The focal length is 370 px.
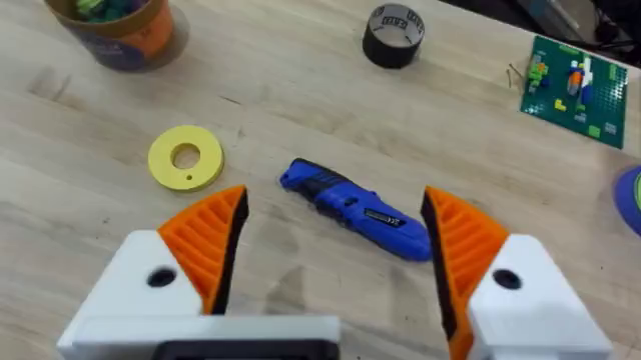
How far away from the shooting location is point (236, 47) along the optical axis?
1.791 ft

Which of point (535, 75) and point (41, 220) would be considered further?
point (535, 75)

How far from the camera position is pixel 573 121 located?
1.815ft

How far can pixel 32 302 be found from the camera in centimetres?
39.9

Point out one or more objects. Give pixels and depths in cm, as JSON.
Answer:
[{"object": "screwdriver", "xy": [357, 208], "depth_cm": 43.2}]

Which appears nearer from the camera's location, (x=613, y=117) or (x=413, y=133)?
(x=413, y=133)

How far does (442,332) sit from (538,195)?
23.6 cm

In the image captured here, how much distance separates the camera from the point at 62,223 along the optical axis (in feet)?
1.414

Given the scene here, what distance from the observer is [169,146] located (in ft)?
1.516

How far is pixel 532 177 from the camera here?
51.7 cm

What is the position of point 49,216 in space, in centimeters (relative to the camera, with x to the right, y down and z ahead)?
(-32.5, 5.0, 43.2)

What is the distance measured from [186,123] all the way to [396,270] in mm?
334

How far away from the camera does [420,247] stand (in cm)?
42.1

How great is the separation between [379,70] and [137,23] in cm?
33.0

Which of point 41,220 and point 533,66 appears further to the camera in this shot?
point 533,66

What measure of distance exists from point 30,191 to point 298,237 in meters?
0.328

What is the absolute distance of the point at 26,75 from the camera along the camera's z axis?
494 millimetres

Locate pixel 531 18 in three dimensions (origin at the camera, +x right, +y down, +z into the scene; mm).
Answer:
(1085, -823, 1924)
